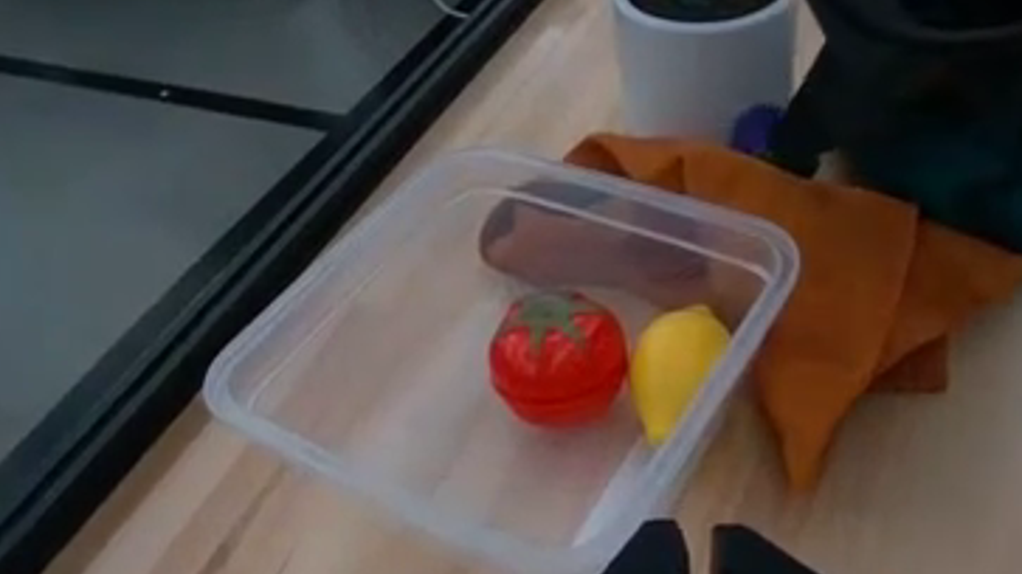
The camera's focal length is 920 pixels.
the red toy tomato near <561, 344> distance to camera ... 0.342 m
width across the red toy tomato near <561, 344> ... 0.051 m
